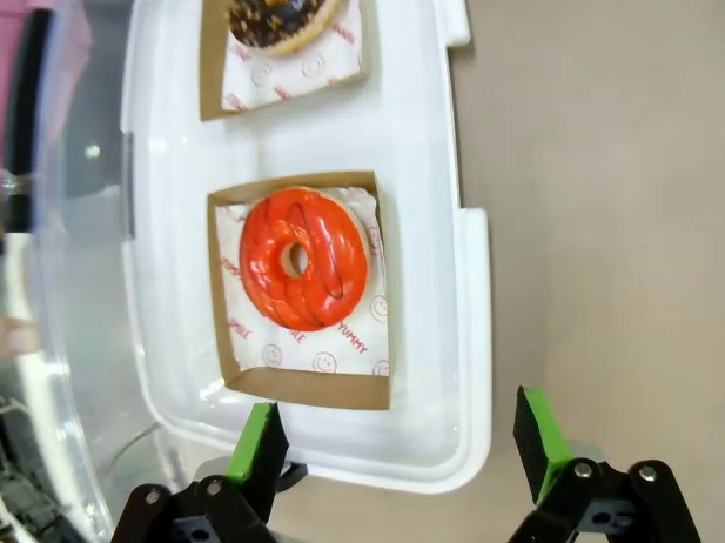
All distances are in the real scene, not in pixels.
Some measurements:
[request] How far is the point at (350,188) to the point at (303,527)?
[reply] 29.6 cm
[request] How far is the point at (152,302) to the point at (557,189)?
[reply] 34.2 cm
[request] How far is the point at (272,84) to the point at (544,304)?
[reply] 24.2 cm
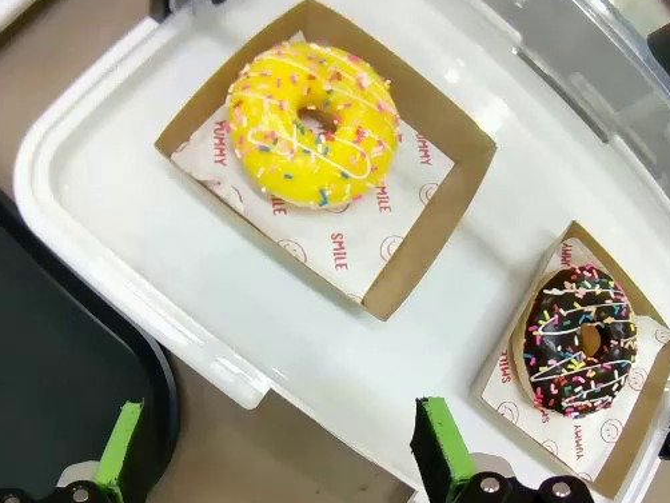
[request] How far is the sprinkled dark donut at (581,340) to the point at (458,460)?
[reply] 19.5 cm
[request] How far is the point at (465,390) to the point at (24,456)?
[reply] 24.9 cm
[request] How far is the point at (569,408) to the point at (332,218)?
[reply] 17.7 cm
